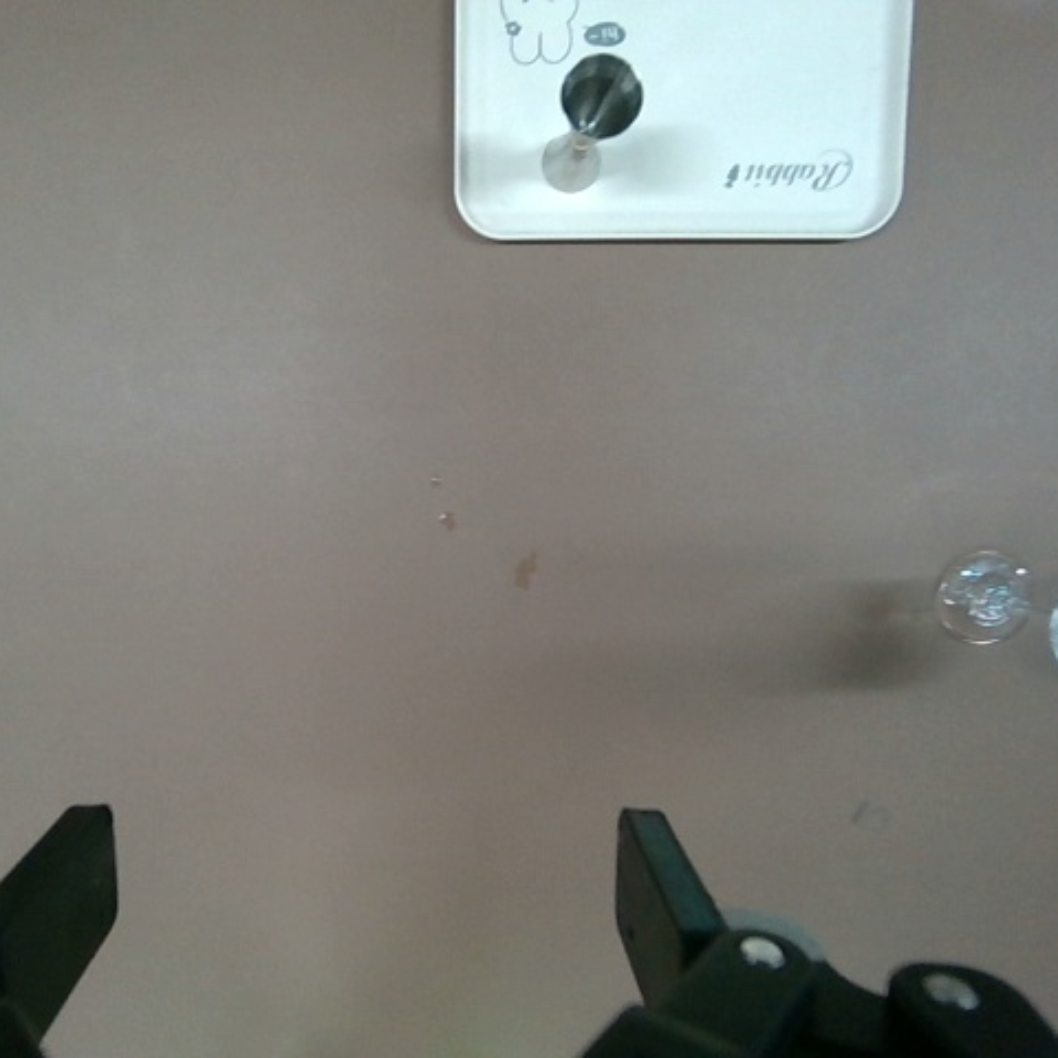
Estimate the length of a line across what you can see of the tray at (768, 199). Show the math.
True size ~ 31.2 cm
Opposite edges: (455, 121), (904, 121)
Apparent size = 904 - 455 = 449 px
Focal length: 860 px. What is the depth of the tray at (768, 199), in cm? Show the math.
Depth = focal length * true size / apparent size = 860 * 31.2 / 449 = 59.8 cm
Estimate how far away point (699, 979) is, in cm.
10.3
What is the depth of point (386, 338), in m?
0.614
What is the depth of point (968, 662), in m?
0.629
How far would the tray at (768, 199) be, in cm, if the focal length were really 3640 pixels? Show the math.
Depth = focal length * true size / apparent size = 3640 * 31.2 / 449 = 252.9 cm
